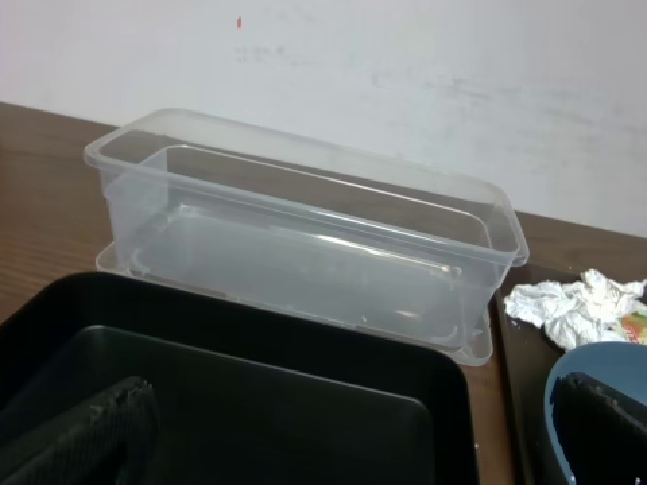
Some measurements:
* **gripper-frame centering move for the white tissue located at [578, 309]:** Right by 21 cm / down by 16 cm
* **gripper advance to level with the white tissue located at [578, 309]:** 26 cm
